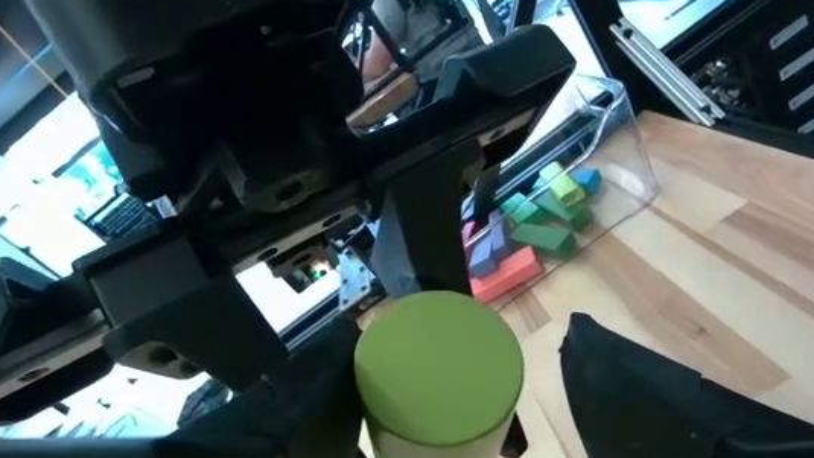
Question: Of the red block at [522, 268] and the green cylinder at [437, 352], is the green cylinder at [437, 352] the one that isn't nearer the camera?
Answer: No

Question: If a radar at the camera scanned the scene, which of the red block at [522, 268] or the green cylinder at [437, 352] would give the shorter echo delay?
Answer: The green cylinder

